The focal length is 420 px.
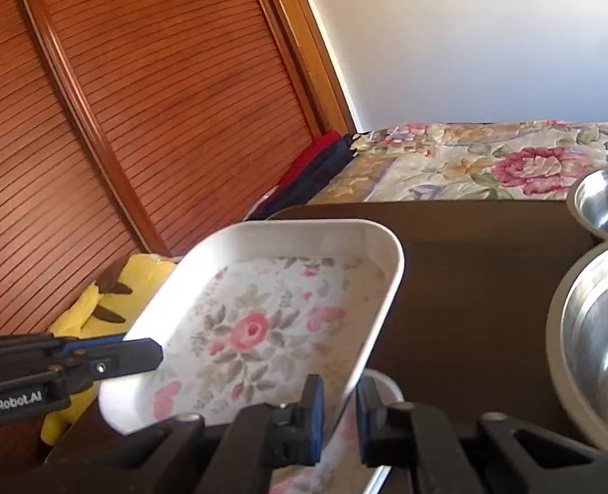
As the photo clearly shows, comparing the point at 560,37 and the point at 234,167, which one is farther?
the point at 560,37

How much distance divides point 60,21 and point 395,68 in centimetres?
175.5

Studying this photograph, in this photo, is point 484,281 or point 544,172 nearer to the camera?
point 484,281

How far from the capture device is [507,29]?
5.304 ft

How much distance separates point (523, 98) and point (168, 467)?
216.0 centimetres

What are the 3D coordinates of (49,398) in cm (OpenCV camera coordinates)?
(-11.4, 6.2, 15.1)

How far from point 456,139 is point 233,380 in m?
1.297

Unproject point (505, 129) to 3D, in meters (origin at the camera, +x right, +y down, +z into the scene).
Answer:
(0.646, -0.400, 1.223)

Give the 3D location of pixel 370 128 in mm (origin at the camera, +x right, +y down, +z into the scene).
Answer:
(381, -706, 2401)

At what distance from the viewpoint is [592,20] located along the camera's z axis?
1.333m

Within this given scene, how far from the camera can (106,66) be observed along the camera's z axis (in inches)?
33.28

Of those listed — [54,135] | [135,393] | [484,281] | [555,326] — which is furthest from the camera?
[54,135]

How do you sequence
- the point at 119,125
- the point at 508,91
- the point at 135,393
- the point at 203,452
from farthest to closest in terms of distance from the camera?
the point at 508,91 → the point at 119,125 → the point at 135,393 → the point at 203,452

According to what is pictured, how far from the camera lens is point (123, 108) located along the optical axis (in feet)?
2.927

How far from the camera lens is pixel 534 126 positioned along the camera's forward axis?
115.7 centimetres

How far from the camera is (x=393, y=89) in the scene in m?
2.169

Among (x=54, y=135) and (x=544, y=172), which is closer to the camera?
(x=54, y=135)

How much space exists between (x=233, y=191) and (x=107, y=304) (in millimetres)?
503

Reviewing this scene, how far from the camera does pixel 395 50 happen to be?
202.4cm

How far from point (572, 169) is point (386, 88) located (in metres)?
1.480

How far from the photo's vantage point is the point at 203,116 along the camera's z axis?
1.070 meters

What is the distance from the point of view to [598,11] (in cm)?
129.0
